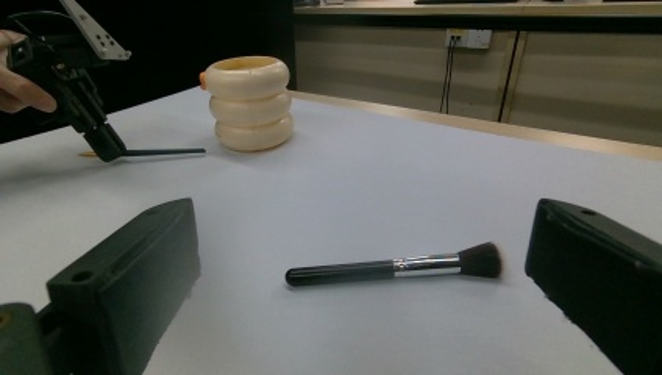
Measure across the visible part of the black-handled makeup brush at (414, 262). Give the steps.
Physical span ~ 13.9 cm
Edges: (296, 268), (499, 259)
Apparent span = sqrt((499 - 296)**2 + (268 - 259)**2) = 203 px
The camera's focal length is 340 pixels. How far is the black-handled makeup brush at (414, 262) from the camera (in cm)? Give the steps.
Depth = focal length * physical span / apparent span = 340 * 13.9 / 203 = 23.3 cm
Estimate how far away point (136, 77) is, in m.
0.99
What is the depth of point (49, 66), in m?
0.34
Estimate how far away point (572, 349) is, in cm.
18.6
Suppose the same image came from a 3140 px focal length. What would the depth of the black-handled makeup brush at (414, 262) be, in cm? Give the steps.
Depth = focal length * physical span / apparent span = 3140 * 13.9 / 203 = 215.0 cm
